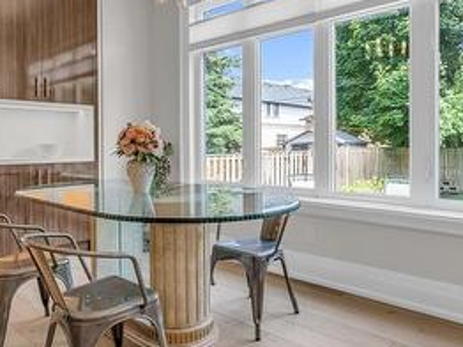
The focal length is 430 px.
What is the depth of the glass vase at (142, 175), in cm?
258.4
